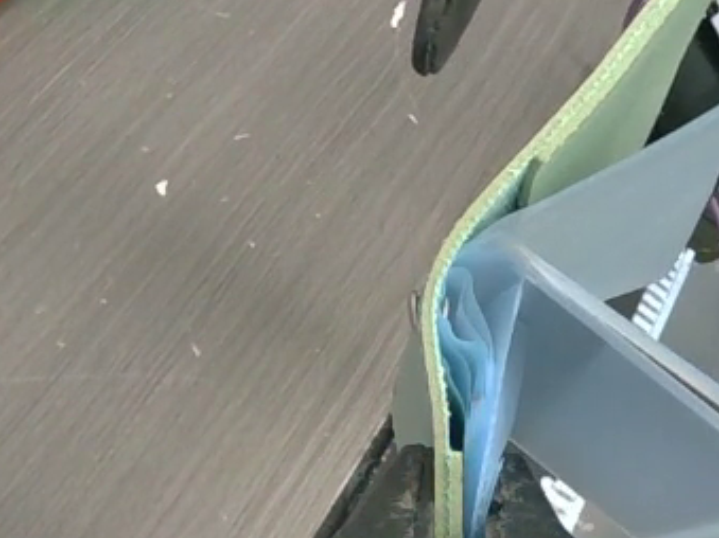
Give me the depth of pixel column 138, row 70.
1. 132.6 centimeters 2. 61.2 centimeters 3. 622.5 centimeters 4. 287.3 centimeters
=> 2
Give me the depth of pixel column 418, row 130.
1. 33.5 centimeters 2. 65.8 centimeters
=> 2
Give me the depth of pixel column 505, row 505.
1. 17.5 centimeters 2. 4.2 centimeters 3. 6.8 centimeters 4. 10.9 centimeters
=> 4
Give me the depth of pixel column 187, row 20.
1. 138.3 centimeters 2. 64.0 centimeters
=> 2
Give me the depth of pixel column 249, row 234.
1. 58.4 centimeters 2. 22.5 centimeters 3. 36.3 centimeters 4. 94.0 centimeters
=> 1
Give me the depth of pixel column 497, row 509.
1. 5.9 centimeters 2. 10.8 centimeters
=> 2
